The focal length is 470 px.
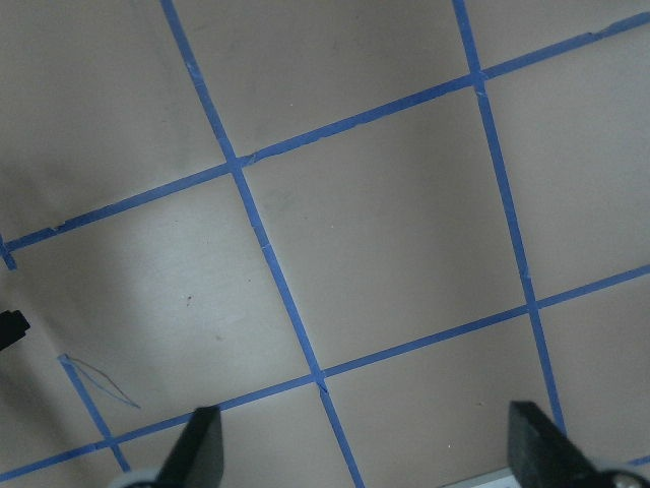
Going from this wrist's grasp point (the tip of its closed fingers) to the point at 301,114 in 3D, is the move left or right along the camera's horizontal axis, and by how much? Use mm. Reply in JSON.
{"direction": "left", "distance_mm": 36}

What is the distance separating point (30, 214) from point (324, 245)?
11.23 inches

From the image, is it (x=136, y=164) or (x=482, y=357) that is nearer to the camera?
(x=136, y=164)

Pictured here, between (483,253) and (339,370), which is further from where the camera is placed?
(339,370)

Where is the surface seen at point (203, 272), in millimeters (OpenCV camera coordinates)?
(-124, 29, 475)

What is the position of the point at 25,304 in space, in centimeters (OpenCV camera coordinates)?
(-30.7, 6.2, 48.1)

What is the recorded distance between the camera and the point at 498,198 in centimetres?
46.1

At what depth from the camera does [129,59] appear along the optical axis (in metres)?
0.418

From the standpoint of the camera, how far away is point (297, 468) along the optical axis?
1.787ft

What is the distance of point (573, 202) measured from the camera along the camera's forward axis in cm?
46.4

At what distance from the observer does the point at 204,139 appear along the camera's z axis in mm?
439

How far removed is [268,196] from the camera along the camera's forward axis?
0.455 metres

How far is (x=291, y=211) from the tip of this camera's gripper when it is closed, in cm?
31.6

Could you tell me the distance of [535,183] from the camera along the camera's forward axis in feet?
1.501

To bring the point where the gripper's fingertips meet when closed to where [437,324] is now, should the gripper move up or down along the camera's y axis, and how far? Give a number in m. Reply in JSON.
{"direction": "down", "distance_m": 0.027}

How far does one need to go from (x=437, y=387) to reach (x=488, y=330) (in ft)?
0.277

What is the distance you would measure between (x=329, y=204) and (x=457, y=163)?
0.421ft

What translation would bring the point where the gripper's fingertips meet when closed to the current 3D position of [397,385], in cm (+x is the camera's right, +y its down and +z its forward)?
(6.5, 9.7, 35.7)

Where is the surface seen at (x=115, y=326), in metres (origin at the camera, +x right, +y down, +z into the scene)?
(-0.220, 0.086, 0.490)

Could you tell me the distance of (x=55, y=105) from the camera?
1.401 feet

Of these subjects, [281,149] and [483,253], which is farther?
[483,253]

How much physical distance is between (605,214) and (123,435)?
0.563 meters

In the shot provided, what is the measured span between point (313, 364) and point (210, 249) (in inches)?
6.46

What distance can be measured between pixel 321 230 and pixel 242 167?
9.7 centimetres

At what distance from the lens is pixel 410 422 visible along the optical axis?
53.1 centimetres
